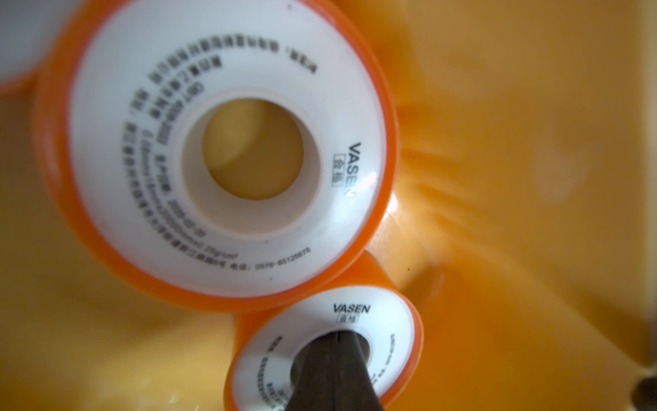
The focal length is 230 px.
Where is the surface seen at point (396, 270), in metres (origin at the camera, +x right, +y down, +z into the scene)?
(0.031, 0.028, 0.107)

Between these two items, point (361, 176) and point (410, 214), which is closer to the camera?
point (361, 176)

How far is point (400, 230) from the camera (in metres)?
0.099

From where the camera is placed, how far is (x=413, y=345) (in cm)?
8.9

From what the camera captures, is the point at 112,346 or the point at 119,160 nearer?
the point at 119,160

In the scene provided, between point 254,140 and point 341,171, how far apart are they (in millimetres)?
31

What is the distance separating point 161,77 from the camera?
0.045 meters

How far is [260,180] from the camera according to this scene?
7.6 cm

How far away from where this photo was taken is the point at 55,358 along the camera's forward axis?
0.077m

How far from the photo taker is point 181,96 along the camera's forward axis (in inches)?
1.84

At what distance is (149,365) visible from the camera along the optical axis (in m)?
0.089

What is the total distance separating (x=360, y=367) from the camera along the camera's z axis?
68 mm

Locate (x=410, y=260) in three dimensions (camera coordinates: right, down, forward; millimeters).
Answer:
(38, 24, 107)

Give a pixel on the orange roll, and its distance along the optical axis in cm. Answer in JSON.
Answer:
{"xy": [391, 343], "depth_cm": 8.5}

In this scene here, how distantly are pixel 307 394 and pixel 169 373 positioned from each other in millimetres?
67

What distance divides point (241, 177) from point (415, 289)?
9.3 cm

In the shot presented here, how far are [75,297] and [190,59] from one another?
0.261 feet
